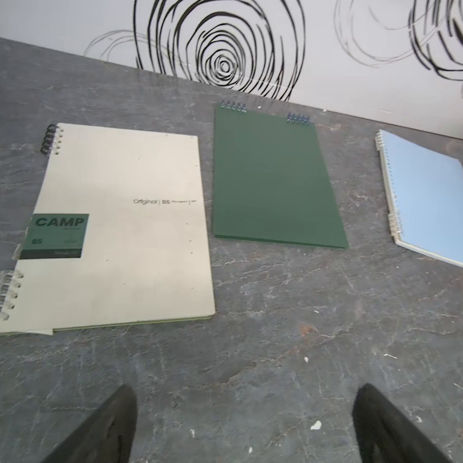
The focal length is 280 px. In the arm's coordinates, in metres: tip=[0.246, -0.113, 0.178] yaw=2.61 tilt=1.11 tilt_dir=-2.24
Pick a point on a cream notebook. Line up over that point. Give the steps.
Cream notebook: at (113, 264)
Where the gripper would land: (193, 426)
Gap right in the image: about -0.096 m
Gap up in the image: about 0.130 m
Image right, in the arm's axes = (cos(yaw), sin(yaw)) = (cos(2.61), sin(2.61)) = (-0.862, 0.507)
Image up, in the arm's axes = (-sin(yaw), cos(yaw)) = (-0.507, -0.862)
Move = gap right * image right + gap up * image up = -0.096 * (-0.862, 0.507) + 0.130 * (-0.507, -0.862) = (0.017, -0.161) m
Goal = tip + move = (0.246, -0.113) + (0.017, -0.161) = (0.263, -0.274) m
Distance to move = sqrt(0.017^2 + (-0.161)^2) = 0.162 m
Lined up already (within 0.02 m)? 0.162 >= 0.02, so no
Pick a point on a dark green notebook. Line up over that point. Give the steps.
Dark green notebook: at (273, 191)
Where the gripper would land: (193, 426)
Gap right in the image: about 0.086 m
Gap up in the image: about 0.270 m
Image right, in the arm's axes = (cos(yaw), sin(yaw)) = (cos(2.61), sin(2.61)) = (-0.862, 0.507)
Image up, in the arm's axes = (-sin(yaw), cos(yaw)) = (-0.507, -0.862)
Move = gap right * image right + gap up * image up = 0.086 * (-0.862, 0.507) + 0.270 * (-0.507, -0.862) = (-0.211, -0.189) m
Goal = tip + move = (0.246, -0.113) + (-0.211, -0.189) = (0.035, -0.302) m
Distance to move = sqrt((-0.211)^2 + (-0.189)^2) = 0.283 m
Lined up already (within 0.02 m)? 0.283 >= 0.02, so no
